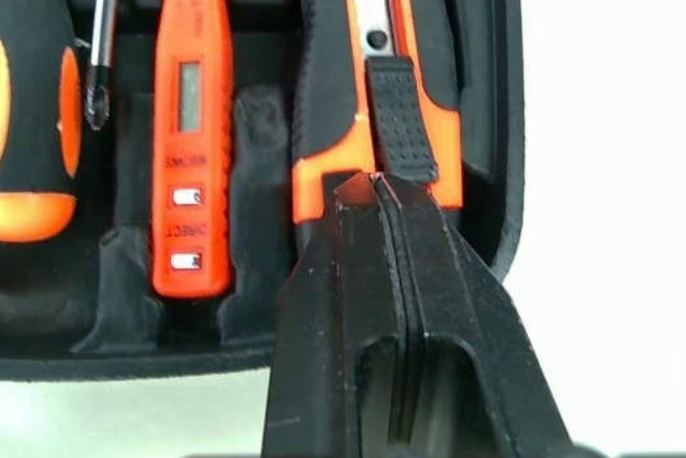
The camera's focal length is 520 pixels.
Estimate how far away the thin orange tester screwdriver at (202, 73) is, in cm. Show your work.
Physical span: about 1.7 cm
Opposite edges: (156, 73), (232, 74)
Span in the image = sqrt((232 - 156)^2 + (74 - 73)^2) = 76 px
Depth = focal length * physical span / span in the image = 520 * 1.7 / 76 = 11.6 cm
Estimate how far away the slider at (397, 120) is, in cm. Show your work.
Physical span: about 1.1 cm
Opposite edges: (374, 126), (422, 115)
Span in the image = sqrt((422 - 374)^2 + (126 - 115)^2) = 49 px
Depth = focal length * physical span / span in the image = 520 * 1.1 / 49 = 11.7 cm
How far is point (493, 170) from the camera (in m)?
0.12
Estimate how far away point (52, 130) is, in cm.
11.5
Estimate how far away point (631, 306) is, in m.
0.14
